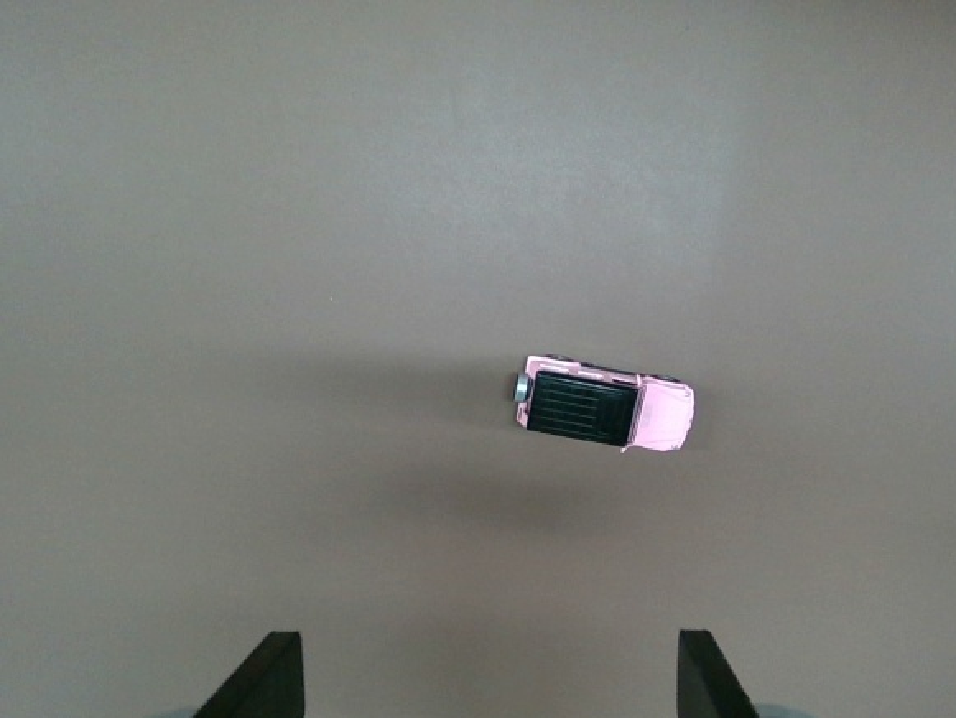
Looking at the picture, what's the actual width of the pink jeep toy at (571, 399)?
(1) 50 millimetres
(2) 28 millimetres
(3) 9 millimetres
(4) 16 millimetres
(1)
